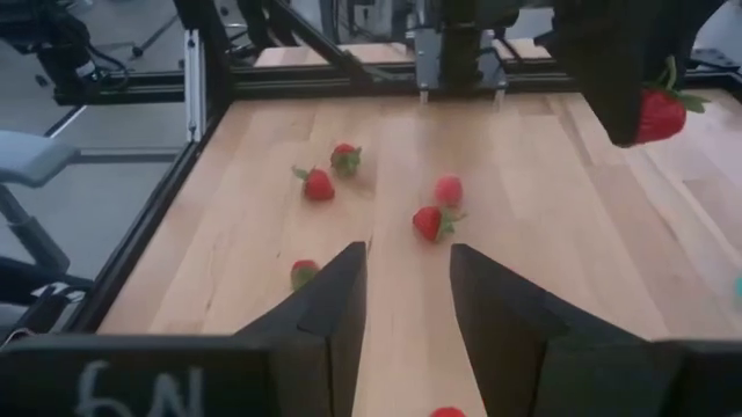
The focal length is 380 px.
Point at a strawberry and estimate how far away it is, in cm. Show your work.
Position in the image: (346, 154)
Endpoints: (340, 175), (349, 145)
Size in the image = sqrt((349 - 340)**2 + (175 - 145)**2) = 31 px
Real size ~ 3.6 cm
Depth = focal length * real size / size in the image = 380 * 3.6 / 31 = 44.1 cm
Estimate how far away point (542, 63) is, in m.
0.57
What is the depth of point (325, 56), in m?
0.53
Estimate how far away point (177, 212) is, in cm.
41.7
